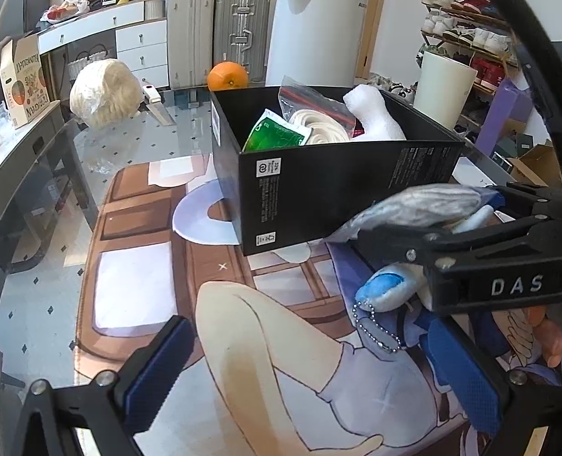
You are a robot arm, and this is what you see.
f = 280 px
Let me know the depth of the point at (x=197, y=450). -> The z-distance from the camera to the point at (x=197, y=450) is 9.4 cm.
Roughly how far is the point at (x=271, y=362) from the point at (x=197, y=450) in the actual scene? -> Straight-line distance, the point at (x=271, y=362) to the point at (x=197, y=450): 6.0 cm.
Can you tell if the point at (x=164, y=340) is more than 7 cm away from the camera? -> yes
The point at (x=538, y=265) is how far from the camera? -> The camera sees the point at (x=538, y=265) at a depth of 6.2 cm.
